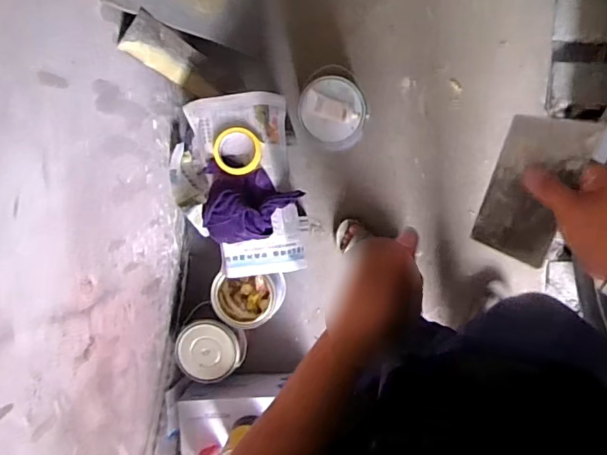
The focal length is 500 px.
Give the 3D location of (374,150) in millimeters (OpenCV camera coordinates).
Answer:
(192, -207, 1334)

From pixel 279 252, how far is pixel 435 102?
578mm

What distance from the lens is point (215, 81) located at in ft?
3.862

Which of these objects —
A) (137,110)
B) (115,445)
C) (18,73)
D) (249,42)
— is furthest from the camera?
(249,42)

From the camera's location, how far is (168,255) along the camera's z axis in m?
1.222

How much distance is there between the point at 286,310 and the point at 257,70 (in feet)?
2.013

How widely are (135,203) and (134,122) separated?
0.562 feet

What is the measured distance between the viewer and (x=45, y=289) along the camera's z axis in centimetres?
74.8

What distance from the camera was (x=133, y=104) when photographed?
1.048 m

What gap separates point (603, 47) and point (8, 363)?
1.437 metres

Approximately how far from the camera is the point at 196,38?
1.101 meters

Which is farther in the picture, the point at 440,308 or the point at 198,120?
the point at 440,308

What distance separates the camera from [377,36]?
1256 millimetres

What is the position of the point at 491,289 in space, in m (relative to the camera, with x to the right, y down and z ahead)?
(0.488, 0.162, 1.267)

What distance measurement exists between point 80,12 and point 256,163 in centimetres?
40.8

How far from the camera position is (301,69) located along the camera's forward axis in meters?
1.284

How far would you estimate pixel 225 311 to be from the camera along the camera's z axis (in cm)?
125.4

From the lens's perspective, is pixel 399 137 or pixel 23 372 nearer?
pixel 23 372

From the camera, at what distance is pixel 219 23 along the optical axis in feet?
3.779

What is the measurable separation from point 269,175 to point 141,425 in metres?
0.589

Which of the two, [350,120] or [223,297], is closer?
[350,120]

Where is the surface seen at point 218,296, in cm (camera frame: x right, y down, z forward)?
(-20.6, 16.8, 122.1)

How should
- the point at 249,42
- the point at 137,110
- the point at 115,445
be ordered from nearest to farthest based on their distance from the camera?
the point at 115,445
the point at 137,110
the point at 249,42
